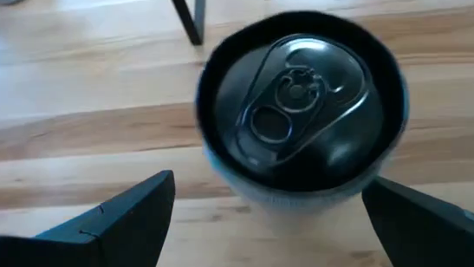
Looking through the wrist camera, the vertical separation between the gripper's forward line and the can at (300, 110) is 0.03 meters up.
